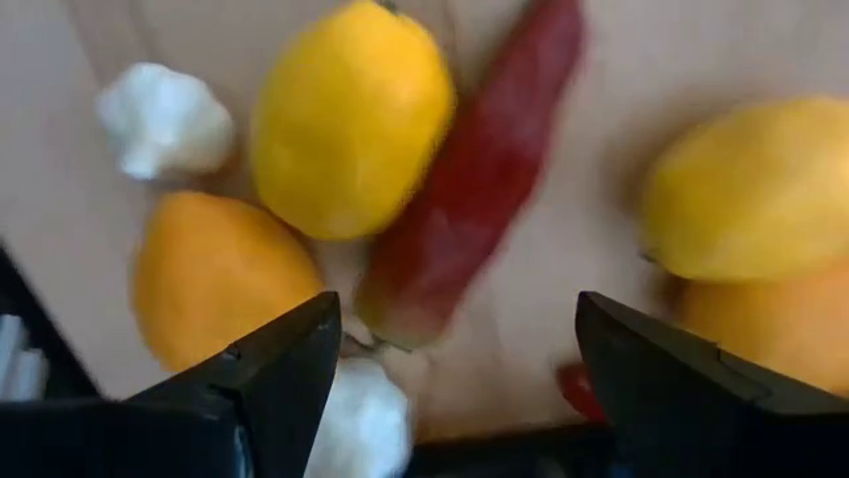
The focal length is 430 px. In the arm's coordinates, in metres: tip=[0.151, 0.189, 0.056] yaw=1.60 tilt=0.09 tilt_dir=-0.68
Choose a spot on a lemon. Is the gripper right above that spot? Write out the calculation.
Lemon: at (348, 117)
Spot straight below the gripper: (463, 257)
Error right in the picture ≈ -0.030 m
Error up in the picture ≈ 0.046 m
Picture right, in the arm's axes = (cos(yaw), sin(yaw)) = (cos(1.60), sin(1.60)) = (-0.029, 1.000)
Picture up, in the arm's axes = (-sin(yaw), cos(yaw)) = (-1.000, -0.029)
Move = error right * picture right + error up * picture up = -0.030 * (-0.029, 1.000) + 0.046 * (-1.000, -0.029) = (-0.045, -0.031) m
Target = tip + move = (0.151, 0.189) + (-0.045, -0.031) = (0.106, 0.158) m
Distance to move = sqrt((-0.045)^2 + (-0.031)^2) = 0.055 m
Lined up (within 0.02 m)? 0.055 >= 0.02, so no
